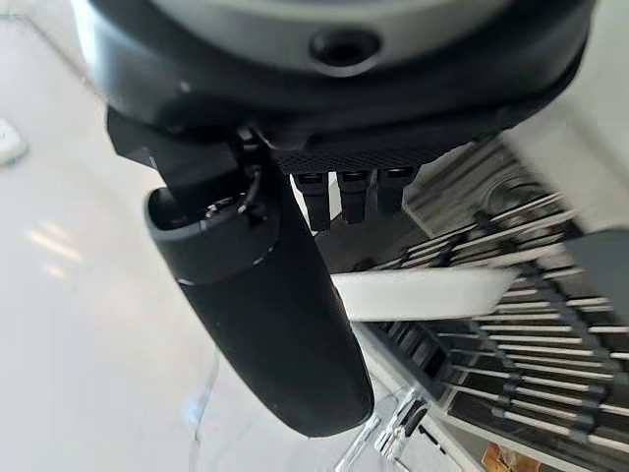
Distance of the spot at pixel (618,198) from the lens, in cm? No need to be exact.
11 cm
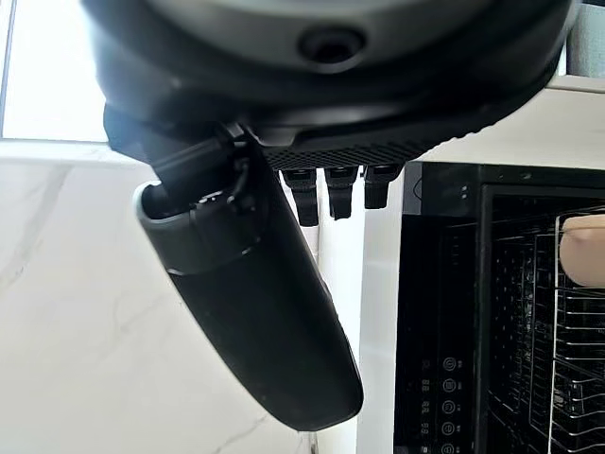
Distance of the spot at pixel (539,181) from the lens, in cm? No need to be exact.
36 cm
